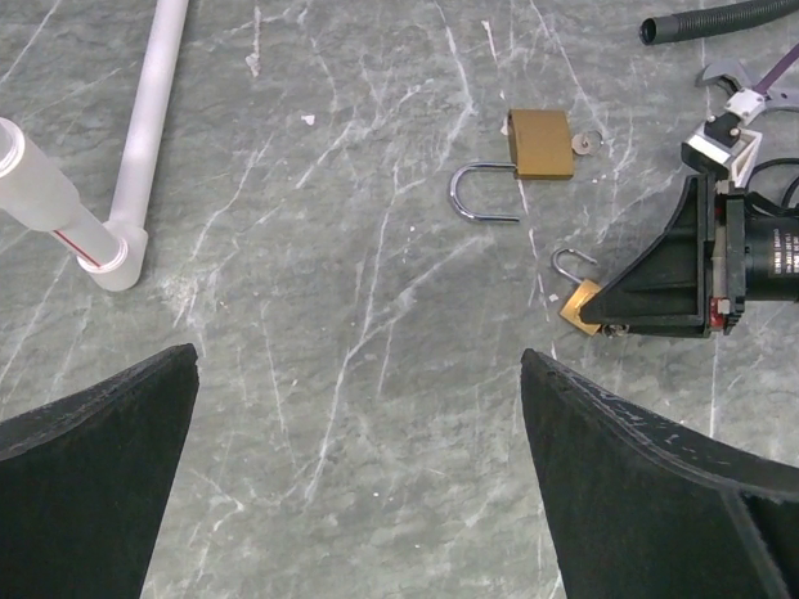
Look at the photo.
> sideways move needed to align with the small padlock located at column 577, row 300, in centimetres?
Just about 16.0 centimetres right.
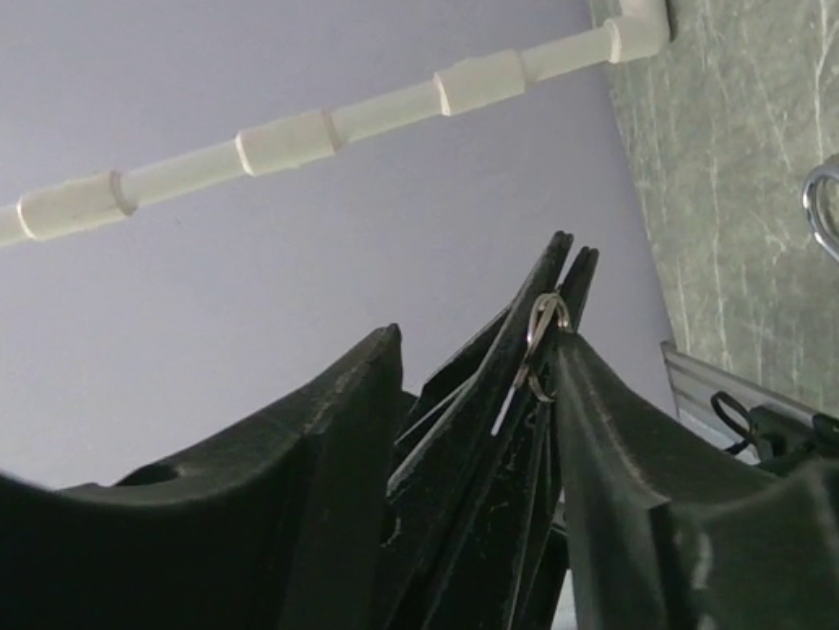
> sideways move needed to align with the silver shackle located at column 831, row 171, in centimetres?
Just about 18.5 centimetres right.
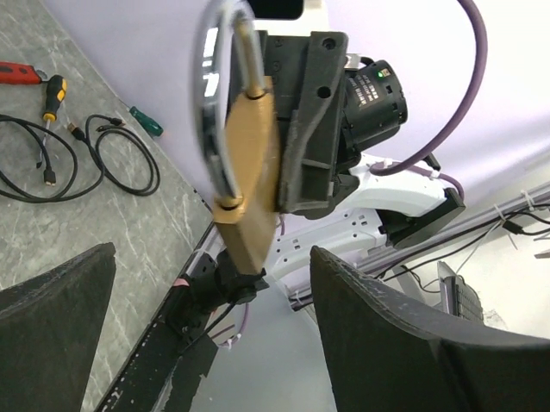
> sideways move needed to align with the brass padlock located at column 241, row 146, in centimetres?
Just about 1.1 centimetres right.
